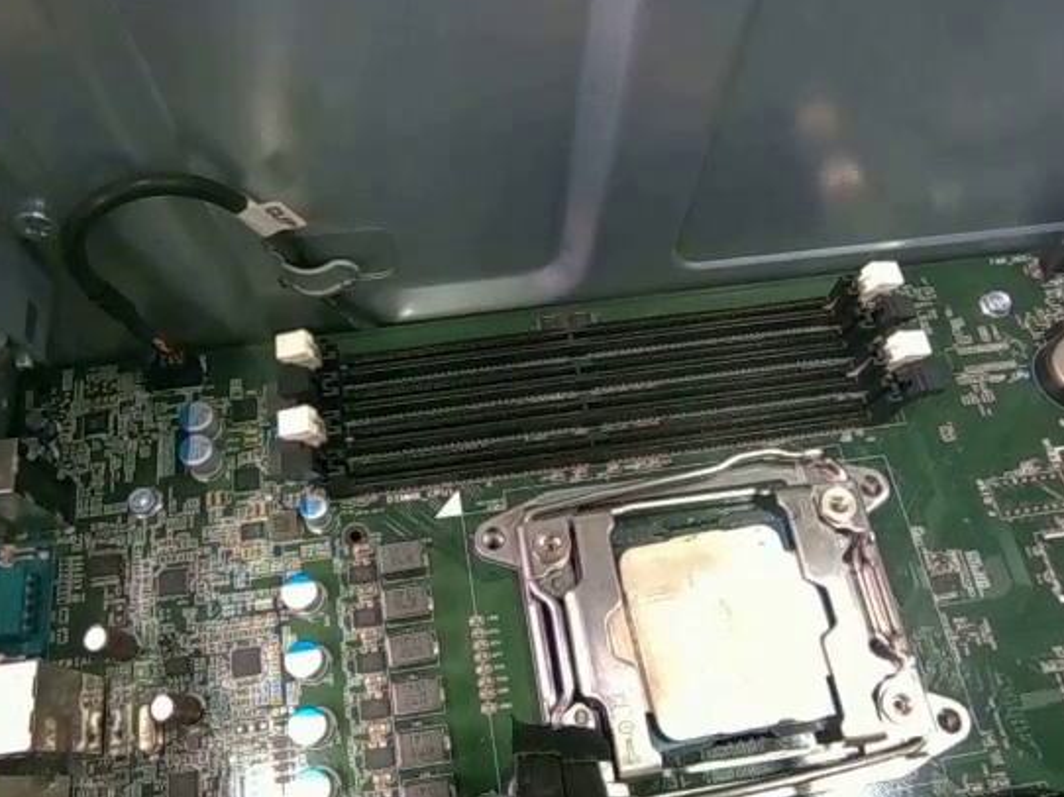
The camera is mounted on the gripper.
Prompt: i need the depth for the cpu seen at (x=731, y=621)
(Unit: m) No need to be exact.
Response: That's 0.17 metres.

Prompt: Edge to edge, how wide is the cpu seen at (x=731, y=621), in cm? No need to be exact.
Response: The cpu seen at (x=731, y=621): about 5 centimetres.

